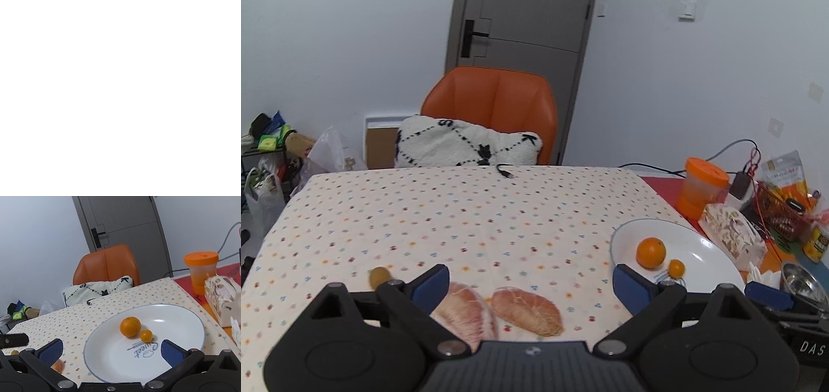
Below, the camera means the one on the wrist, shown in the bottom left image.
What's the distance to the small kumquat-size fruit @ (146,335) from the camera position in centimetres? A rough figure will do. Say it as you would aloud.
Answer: Twenty-six centimetres.
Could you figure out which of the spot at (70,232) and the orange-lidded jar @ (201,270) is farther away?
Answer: The spot at (70,232).
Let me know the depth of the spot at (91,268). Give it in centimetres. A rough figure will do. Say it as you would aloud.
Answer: One hundred three centimetres.
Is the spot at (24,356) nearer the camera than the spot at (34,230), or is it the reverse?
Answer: The spot at (24,356).
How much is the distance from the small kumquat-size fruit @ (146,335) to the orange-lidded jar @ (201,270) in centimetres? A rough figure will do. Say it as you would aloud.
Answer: Twenty-three centimetres.
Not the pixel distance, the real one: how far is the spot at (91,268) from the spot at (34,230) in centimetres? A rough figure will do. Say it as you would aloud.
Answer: One hundred twelve centimetres.
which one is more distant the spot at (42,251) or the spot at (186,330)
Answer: The spot at (42,251).
